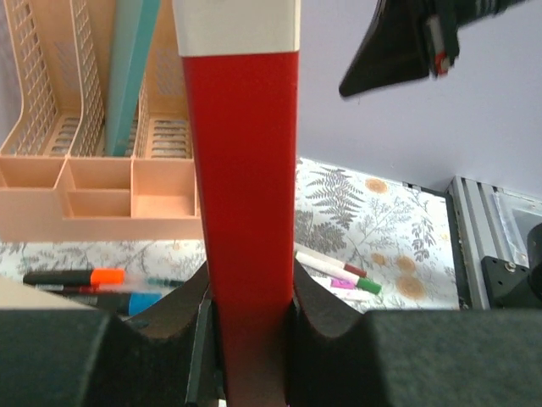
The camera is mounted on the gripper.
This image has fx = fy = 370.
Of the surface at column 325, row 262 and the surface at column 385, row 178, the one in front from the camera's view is the surface at column 325, row 262.
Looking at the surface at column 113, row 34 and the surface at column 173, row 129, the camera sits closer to the surface at column 113, row 34.
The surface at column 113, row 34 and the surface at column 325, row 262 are 469 millimeters apart.
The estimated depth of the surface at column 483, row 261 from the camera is 536 millimeters.
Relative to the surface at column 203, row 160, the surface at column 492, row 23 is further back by 492 millimeters.
